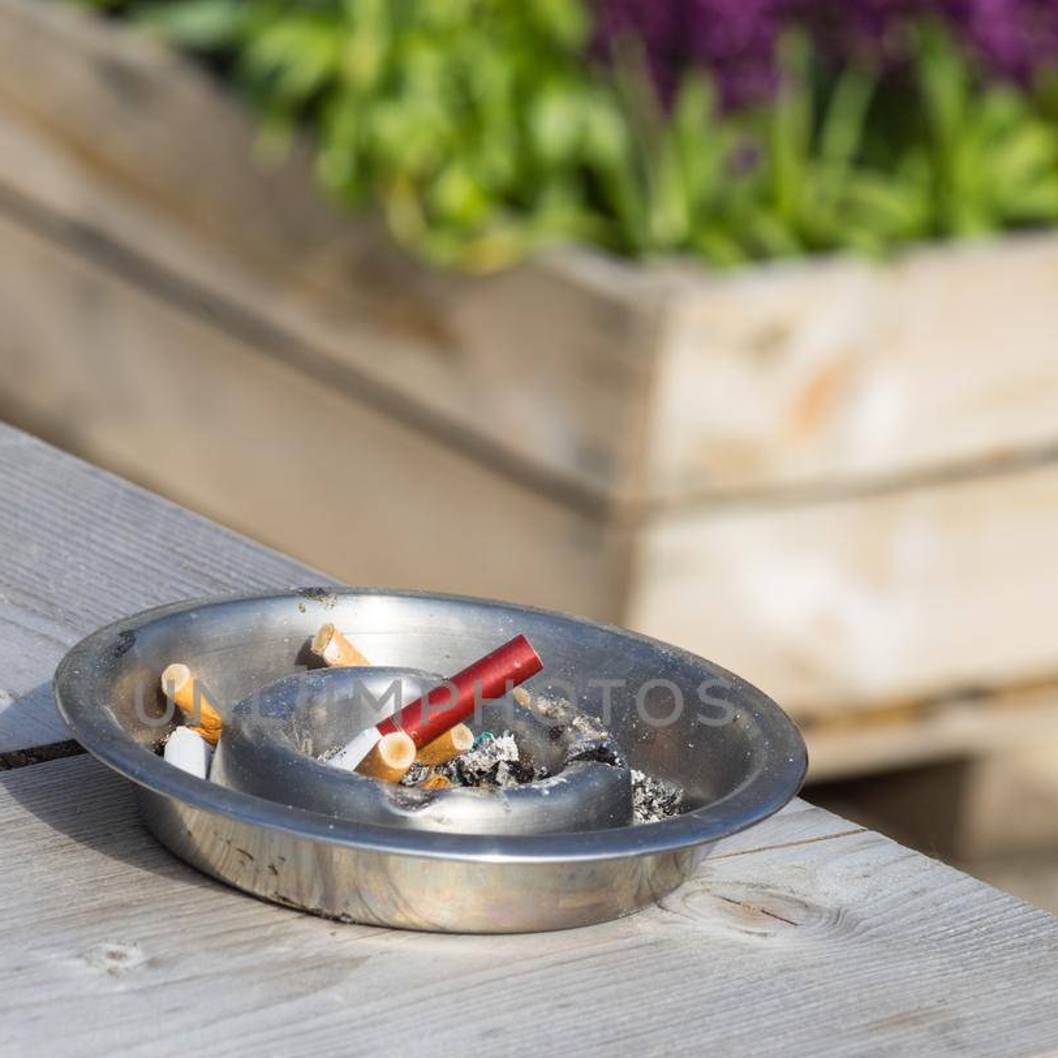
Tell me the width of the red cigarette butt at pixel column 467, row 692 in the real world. Around 0.007 m
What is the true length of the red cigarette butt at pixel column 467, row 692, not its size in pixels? Around 0.032 m
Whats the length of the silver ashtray Around 0.134 m
